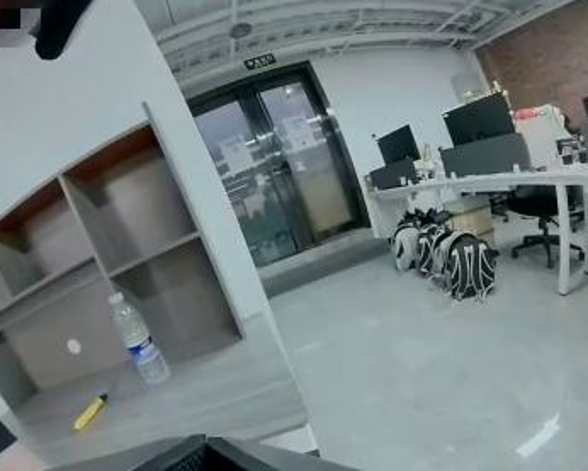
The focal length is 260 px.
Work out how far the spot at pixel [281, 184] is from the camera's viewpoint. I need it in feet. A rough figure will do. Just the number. 11
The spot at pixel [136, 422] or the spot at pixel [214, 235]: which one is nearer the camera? spot at pixel [136, 422]
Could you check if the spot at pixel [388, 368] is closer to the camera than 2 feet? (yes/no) no
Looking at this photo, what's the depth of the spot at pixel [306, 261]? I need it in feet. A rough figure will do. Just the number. 11
